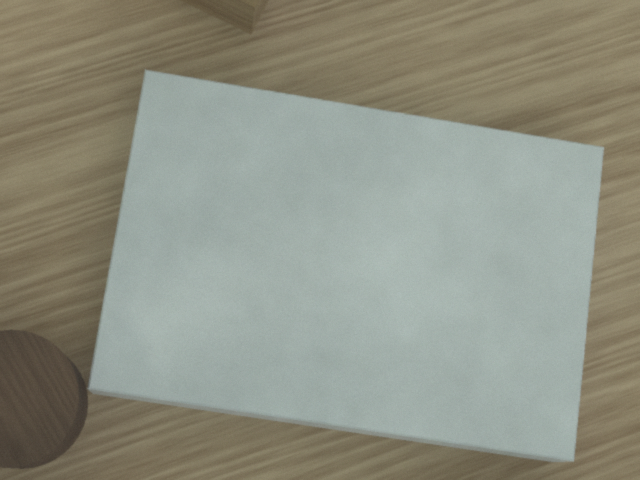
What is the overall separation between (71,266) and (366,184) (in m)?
0.138

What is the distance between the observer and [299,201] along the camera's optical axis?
52.9cm

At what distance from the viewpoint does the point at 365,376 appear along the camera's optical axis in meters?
0.517

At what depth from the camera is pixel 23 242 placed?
54.4cm

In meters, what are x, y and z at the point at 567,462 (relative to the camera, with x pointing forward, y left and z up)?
(0.550, -0.113, -0.101)

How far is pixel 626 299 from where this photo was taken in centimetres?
56.8

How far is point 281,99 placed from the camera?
0.537 m

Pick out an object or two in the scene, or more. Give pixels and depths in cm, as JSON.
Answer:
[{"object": "box", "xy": [351, 269], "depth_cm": 52.5}]

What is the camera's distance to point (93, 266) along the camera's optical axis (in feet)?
1.787

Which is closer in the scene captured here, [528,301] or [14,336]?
[14,336]

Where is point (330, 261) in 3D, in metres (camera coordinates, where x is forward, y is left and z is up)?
(0.525, -0.005, -0.009)

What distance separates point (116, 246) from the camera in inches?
20.33

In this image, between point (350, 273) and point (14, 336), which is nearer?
point (14, 336)

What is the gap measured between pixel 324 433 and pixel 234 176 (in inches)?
4.79

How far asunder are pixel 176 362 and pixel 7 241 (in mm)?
101

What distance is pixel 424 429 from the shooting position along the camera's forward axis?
515mm

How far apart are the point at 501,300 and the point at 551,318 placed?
2.3 cm
